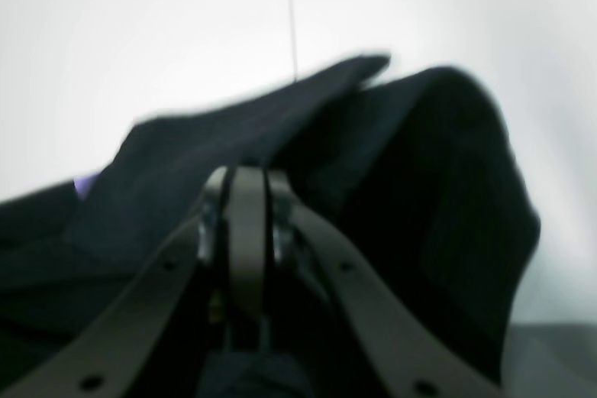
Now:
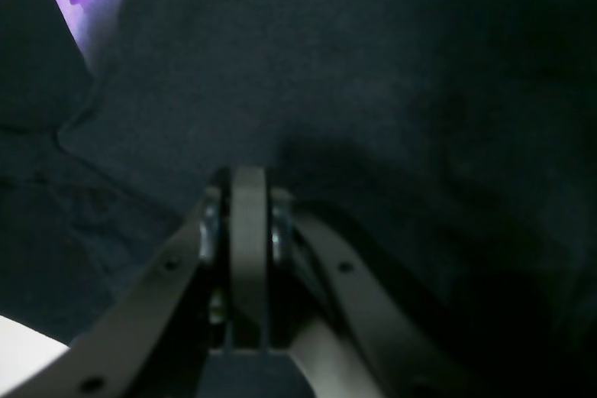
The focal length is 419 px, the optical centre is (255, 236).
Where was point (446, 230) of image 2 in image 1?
hidden
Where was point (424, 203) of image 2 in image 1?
hidden
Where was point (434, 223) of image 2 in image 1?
hidden
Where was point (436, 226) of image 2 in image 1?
hidden
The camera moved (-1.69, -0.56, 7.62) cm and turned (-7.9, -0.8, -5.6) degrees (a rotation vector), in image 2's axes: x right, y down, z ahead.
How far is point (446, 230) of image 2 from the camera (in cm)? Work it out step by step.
Match in image 1: hidden, so can't triangulate
Estimated depth ≈ 13.1 cm
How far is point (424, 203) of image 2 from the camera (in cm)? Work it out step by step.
Match in image 1: hidden, so can't triangulate
Estimated depth ≈ 13.4 cm
